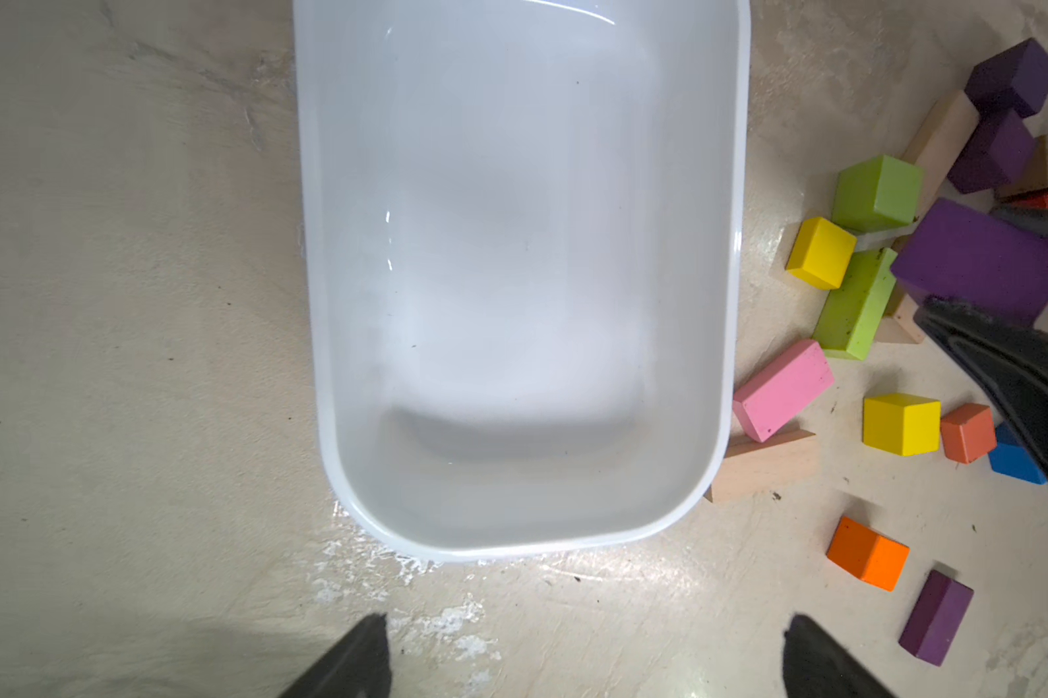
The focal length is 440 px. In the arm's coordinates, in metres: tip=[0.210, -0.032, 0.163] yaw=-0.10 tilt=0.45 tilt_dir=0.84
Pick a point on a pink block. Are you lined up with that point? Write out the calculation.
Pink block: at (781, 389)
Spot straight below the gripper: (513, 455)
Error right in the image ≈ 0.154 m
Error up in the image ≈ 0.030 m
Image right, in the arm's axes = (cos(yaw), sin(yaw)) = (cos(-0.10), sin(-0.10)) = (0.995, -0.100)
Image up, in the arm's axes = (-sin(yaw), cos(yaw)) = (0.100, 0.995)
Move = error right · image right + error up · image up = 0.154 · (0.995, -0.100) + 0.030 · (0.100, 0.995) = (0.156, 0.014) m
Target = tip + move = (0.210, -0.032) + (0.156, 0.014) = (0.366, -0.018) m
Length of the move = √(0.156² + 0.014²) = 0.157 m
Lined up (within 0.02 m)? 0.157 ≥ 0.02, so no
